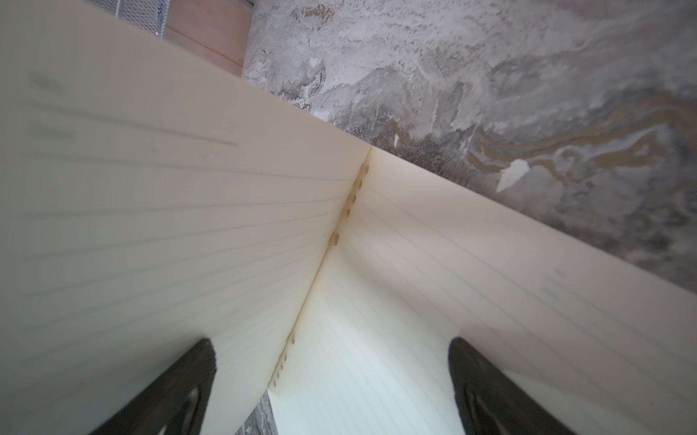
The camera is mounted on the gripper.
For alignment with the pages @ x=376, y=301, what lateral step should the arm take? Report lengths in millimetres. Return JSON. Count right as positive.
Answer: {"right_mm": 21}
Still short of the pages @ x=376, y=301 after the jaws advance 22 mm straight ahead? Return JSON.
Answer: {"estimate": true}
